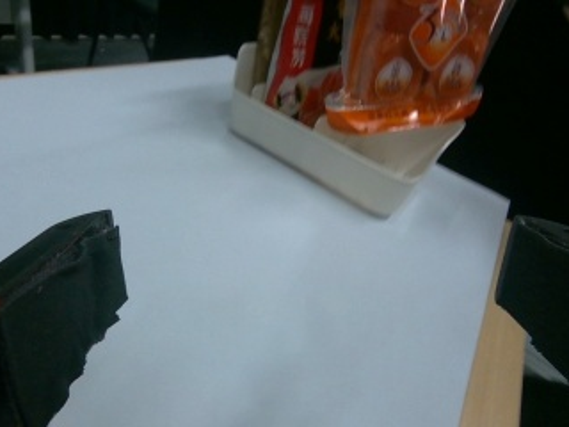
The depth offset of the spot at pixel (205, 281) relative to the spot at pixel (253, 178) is -12cm.
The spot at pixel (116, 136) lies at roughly 37cm from the camera.
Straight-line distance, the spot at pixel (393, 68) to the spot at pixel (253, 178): 16cm.
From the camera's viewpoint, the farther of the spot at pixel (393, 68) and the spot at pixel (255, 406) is the spot at pixel (393, 68).
